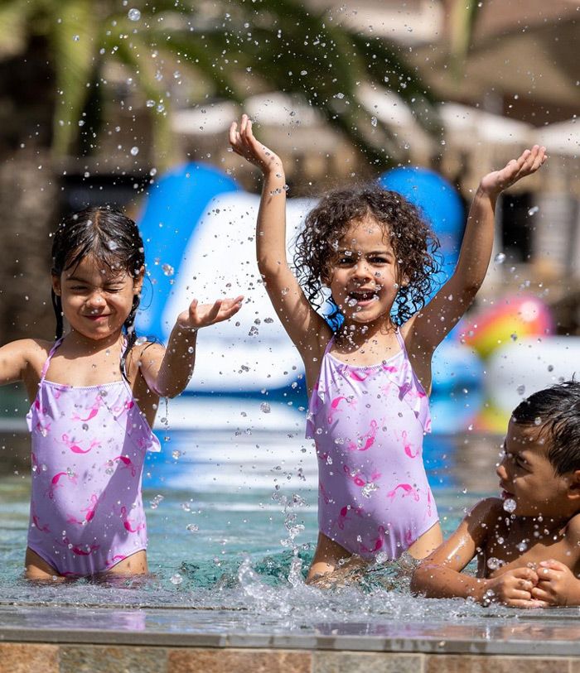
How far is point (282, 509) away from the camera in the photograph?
12.5 metres

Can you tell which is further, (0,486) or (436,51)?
(436,51)

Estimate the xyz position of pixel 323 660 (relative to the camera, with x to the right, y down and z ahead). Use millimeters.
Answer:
(67, 649, 4770)

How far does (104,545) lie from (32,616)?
8.40 feet

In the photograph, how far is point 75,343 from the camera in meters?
8.08

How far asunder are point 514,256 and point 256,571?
28.3m

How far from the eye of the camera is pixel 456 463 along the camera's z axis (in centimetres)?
1480

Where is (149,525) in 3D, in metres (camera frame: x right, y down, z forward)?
(-0.67, 0.90, 11.41)

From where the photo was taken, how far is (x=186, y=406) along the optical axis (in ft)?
68.8

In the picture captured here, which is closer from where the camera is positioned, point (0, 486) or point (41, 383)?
point (41, 383)

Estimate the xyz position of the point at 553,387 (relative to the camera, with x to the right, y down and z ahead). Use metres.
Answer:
(0.78, 0.15, 7.03)

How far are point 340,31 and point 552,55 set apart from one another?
7940 mm

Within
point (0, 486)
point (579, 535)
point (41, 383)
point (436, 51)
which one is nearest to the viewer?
point (579, 535)

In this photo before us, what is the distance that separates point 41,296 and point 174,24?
170 inches

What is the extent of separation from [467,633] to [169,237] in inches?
747

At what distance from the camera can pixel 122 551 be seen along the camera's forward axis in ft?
25.9

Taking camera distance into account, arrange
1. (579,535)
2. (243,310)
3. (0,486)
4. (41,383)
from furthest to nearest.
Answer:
(243,310) > (0,486) > (41,383) > (579,535)

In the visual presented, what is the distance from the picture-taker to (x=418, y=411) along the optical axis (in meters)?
7.86

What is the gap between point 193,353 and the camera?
7391 mm

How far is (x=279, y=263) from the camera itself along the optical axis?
7793mm

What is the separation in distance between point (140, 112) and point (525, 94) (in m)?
5.00

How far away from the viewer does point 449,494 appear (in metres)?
12.7
